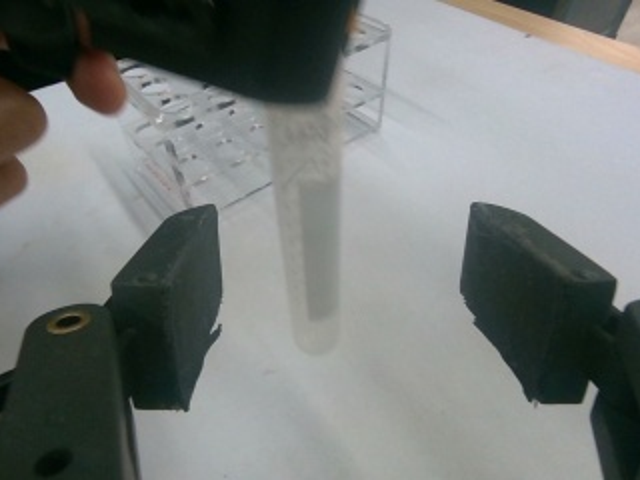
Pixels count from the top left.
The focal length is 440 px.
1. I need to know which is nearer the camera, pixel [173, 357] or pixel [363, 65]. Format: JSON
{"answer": "pixel [173, 357]"}
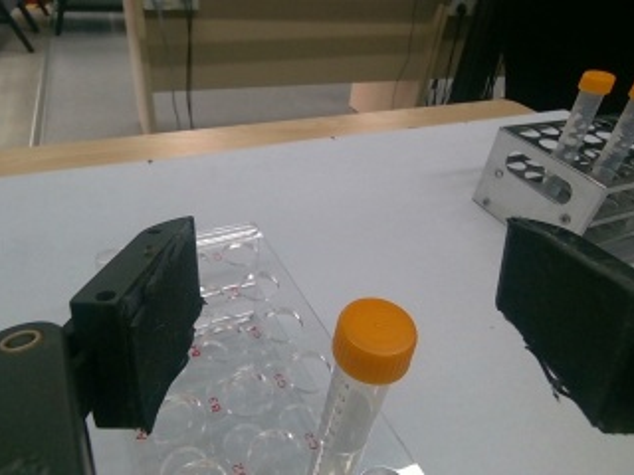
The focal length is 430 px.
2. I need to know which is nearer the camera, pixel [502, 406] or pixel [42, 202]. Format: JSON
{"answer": "pixel [502, 406]"}
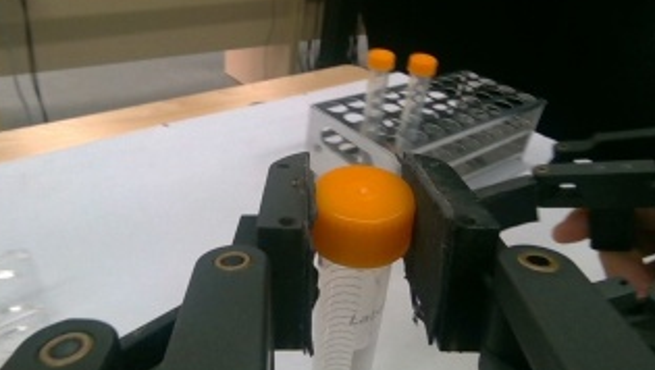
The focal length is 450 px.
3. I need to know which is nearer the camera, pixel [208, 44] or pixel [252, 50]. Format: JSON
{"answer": "pixel [208, 44]"}
